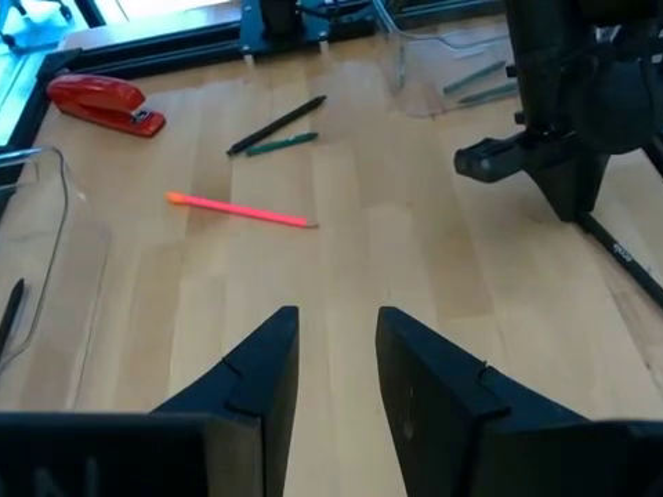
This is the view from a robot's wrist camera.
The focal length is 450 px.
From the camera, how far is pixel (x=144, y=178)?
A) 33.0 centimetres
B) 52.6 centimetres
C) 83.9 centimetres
B)
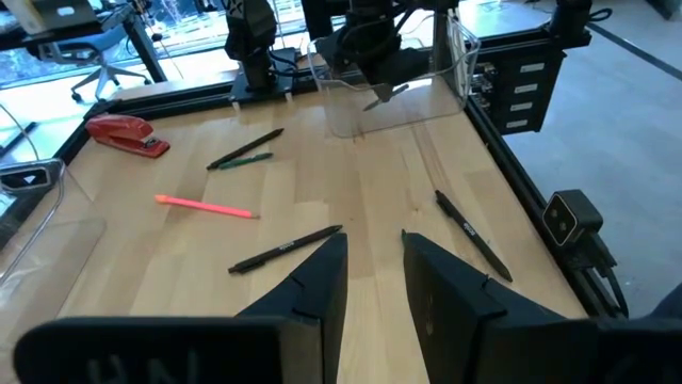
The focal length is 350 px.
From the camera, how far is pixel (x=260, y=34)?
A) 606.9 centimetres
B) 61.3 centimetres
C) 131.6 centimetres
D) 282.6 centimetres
B)
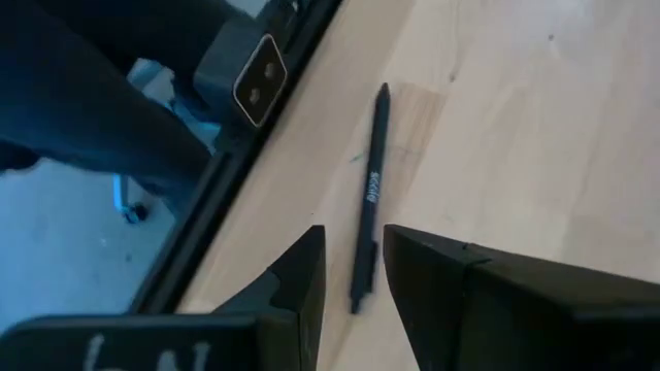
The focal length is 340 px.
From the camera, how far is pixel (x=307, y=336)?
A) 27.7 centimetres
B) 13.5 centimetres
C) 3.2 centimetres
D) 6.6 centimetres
D)
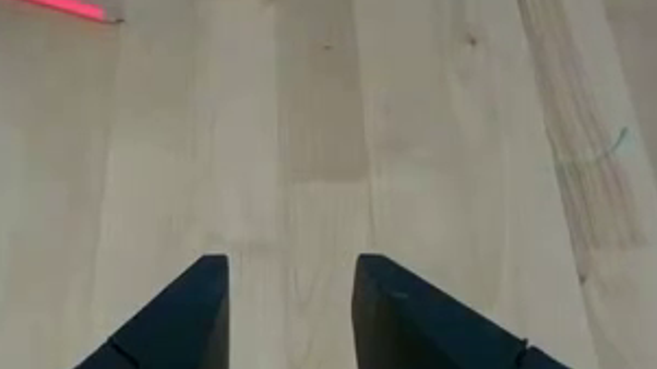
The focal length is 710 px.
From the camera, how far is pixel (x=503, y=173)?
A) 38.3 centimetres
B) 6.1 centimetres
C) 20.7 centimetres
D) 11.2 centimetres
A)
